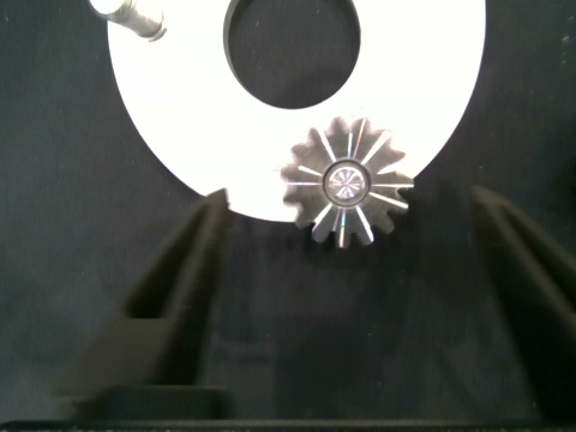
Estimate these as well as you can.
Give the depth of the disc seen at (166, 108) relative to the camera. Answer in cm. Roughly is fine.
15 centimetres

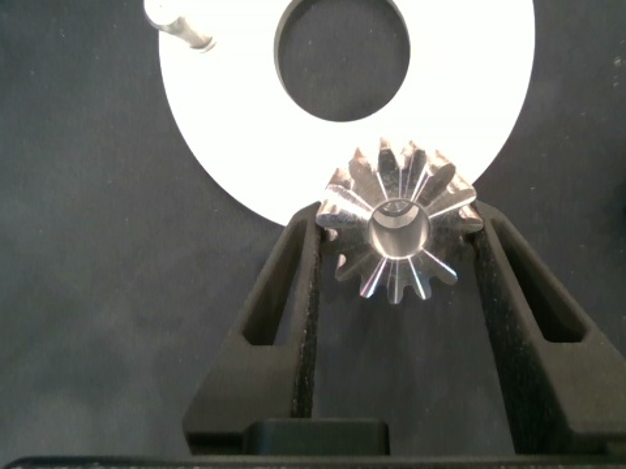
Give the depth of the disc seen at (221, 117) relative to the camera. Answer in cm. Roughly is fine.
17 centimetres

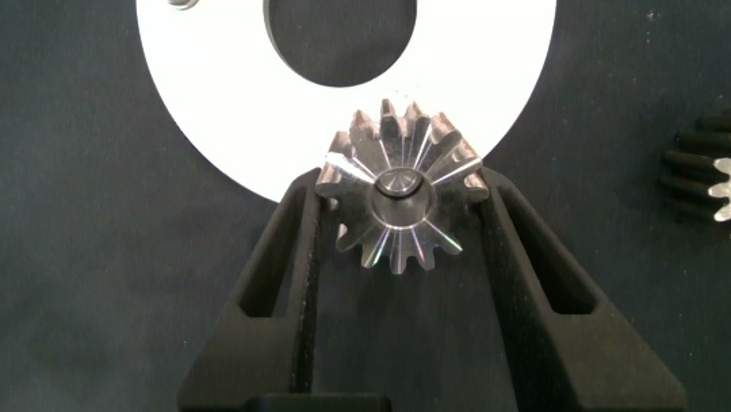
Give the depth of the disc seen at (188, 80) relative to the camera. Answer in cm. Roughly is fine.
15 centimetres

